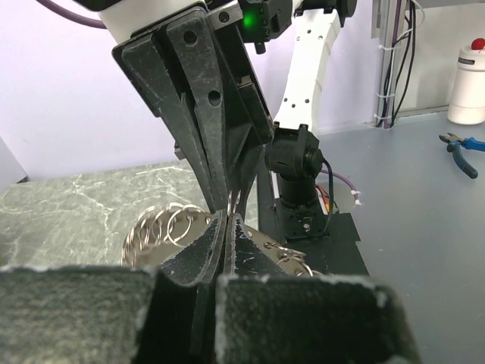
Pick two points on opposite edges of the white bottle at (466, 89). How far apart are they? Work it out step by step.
Actual size ≈ 16.8 cm
Edges: (466, 46), (466, 124)
Apparent size = 124 - 46 = 78 px
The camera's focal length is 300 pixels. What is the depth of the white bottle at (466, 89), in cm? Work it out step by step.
Depth = focal length × actual size / apparent size = 300 × 16.8 / 78 = 64.6 cm
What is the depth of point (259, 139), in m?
0.214
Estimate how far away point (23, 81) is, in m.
0.716
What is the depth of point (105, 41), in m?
0.665
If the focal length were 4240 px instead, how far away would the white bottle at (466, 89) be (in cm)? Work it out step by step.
Depth = focal length × actual size / apparent size = 4240 × 16.8 / 78 = 913.2 cm
